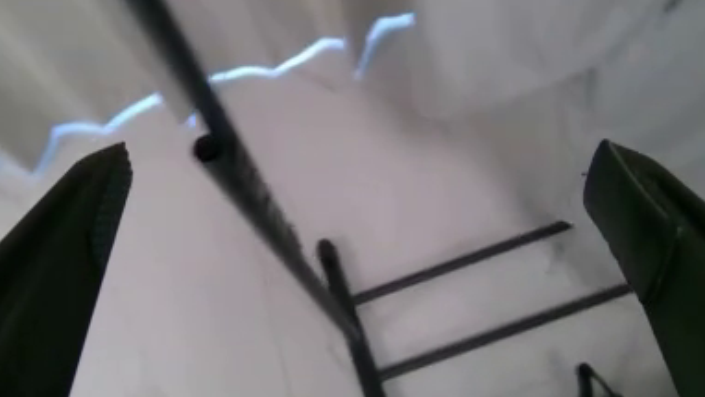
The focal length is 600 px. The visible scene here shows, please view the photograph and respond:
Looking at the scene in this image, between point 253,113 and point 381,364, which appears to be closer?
point 381,364

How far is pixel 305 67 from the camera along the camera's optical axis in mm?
1354

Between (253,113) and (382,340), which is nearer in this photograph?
(382,340)

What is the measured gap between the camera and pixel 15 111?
1236mm

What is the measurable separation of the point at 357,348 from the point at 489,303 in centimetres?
24.8

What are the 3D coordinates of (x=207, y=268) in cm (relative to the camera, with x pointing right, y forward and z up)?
(-28.9, 118.8, -14.0)

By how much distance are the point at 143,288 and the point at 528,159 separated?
0.803 m

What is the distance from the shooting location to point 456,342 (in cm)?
106.5

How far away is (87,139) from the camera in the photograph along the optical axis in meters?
1.350

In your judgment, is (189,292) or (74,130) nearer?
(189,292)

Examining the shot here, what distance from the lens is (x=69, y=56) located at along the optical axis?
1162mm

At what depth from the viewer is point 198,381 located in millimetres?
1100

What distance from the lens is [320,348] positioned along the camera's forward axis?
3.589 feet

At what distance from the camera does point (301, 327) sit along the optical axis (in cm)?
111.4

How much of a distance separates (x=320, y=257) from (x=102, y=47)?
603mm

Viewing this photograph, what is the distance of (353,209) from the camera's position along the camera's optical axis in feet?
3.919

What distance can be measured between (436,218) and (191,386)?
0.554 metres

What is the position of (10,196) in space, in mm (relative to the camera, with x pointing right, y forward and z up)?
(-782, 1318, 3)

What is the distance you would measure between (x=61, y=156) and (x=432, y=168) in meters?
0.838

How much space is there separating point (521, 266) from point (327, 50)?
2.073ft

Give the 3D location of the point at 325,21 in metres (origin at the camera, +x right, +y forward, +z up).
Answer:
(-0.057, 1.275, 0.380)
